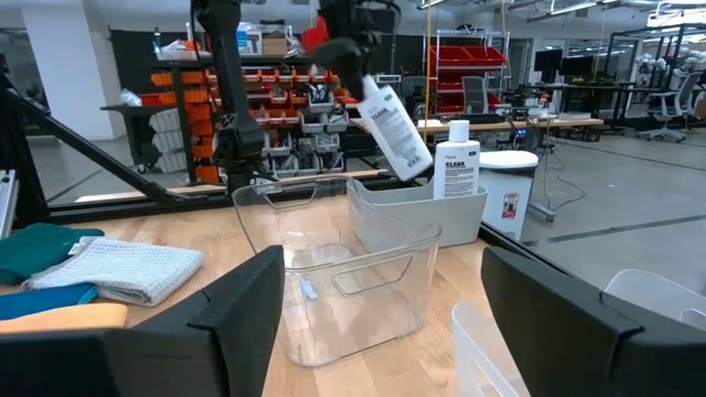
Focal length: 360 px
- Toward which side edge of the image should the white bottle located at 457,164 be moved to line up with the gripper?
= left
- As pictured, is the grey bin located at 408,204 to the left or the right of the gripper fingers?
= right
